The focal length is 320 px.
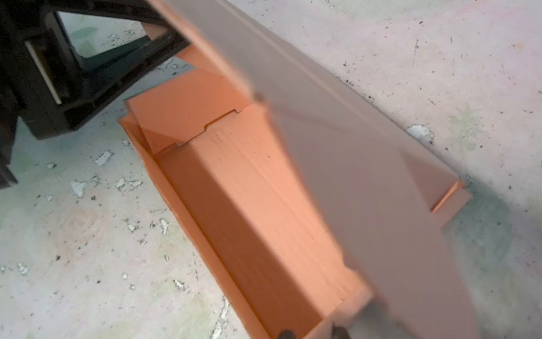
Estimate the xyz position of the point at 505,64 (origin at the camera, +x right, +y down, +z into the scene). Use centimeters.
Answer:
(17.0, -7.1, 21.1)

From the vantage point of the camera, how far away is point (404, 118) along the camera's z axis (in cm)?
21.0

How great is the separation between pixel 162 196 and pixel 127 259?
4.1 centimetres

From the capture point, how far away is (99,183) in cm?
24.3

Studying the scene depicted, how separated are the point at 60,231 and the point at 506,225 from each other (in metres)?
0.277

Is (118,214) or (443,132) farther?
(118,214)

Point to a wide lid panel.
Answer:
[289,111]

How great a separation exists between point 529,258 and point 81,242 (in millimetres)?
266

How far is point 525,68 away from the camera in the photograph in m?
0.206

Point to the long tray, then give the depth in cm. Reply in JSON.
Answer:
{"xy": [249, 209], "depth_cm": 20.3}

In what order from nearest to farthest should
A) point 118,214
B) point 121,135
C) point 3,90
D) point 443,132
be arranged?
point 3,90, point 443,132, point 118,214, point 121,135

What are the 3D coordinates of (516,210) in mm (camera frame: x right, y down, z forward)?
(139, 22, 167)

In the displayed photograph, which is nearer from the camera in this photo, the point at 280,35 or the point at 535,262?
the point at 535,262

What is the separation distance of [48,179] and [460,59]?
315 mm

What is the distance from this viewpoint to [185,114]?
8.75 inches

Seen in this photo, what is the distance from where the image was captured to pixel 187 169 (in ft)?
0.738

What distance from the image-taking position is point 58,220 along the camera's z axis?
9.31 inches

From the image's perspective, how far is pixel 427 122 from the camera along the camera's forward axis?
20.5 cm

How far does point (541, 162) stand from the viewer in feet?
0.574
